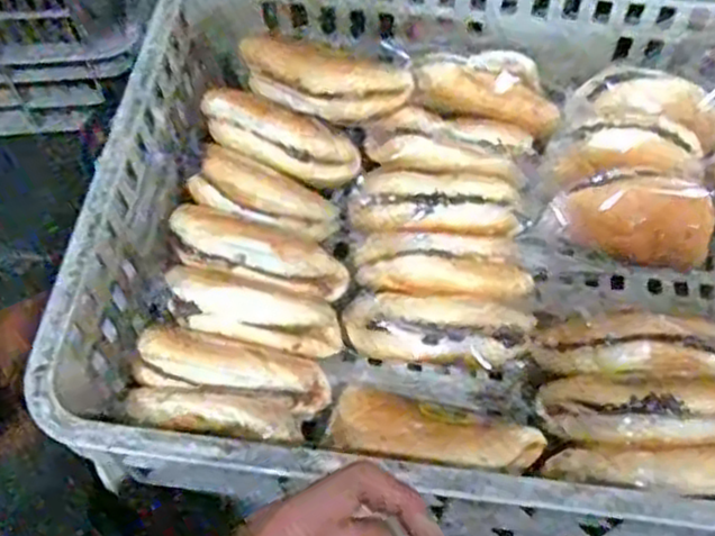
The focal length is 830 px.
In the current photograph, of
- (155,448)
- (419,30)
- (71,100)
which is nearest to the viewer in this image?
(155,448)

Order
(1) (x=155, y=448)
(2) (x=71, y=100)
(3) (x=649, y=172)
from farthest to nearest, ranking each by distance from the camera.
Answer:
(2) (x=71, y=100)
(3) (x=649, y=172)
(1) (x=155, y=448)

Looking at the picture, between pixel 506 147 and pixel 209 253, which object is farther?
pixel 506 147

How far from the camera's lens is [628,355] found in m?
0.585

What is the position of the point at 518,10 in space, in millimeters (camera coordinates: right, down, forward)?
(134, -213, 687)

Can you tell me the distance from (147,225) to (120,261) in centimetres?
4.9

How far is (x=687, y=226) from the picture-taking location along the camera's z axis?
0.658 metres

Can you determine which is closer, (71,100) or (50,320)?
(50,320)

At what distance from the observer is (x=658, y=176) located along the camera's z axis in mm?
646

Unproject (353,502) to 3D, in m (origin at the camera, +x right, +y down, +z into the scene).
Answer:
(-0.002, 0.097, 0.340)

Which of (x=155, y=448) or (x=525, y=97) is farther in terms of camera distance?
(x=525, y=97)

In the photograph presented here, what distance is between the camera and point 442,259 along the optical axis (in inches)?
24.59

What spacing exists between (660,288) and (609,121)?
0.148m

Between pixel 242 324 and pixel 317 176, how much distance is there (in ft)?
0.517

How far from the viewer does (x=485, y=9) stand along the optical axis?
2.276 ft

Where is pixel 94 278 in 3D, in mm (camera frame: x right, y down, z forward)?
(-184, 7, 591)

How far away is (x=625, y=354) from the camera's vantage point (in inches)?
23.08

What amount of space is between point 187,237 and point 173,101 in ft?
0.425

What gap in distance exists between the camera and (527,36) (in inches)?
27.69

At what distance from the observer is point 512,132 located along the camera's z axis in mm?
699

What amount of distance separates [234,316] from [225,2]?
30.2cm

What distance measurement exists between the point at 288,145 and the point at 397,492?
1.304 ft

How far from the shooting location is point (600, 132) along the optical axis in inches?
26.35
